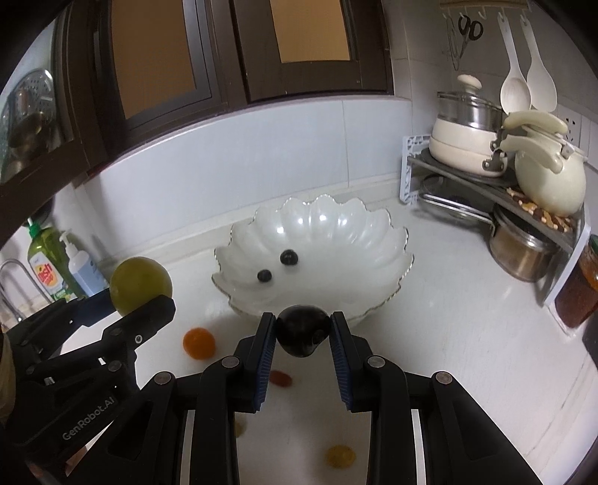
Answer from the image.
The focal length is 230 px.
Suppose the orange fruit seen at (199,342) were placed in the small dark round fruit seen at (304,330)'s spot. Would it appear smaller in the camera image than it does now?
no
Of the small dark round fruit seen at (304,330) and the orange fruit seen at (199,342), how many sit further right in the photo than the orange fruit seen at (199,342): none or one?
one
